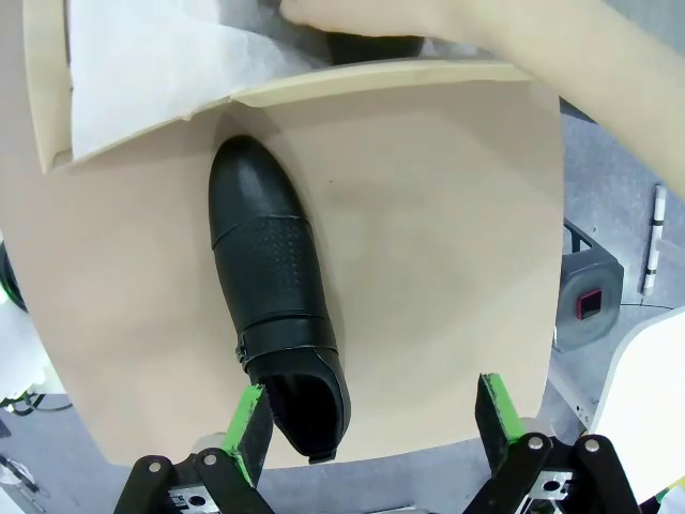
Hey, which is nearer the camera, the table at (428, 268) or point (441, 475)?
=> The table at (428, 268), it seems.
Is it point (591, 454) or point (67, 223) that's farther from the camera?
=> That's point (67, 223).
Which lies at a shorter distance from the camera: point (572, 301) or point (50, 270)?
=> Should be point (50, 270).
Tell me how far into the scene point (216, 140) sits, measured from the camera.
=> 11.9 inches from the camera.
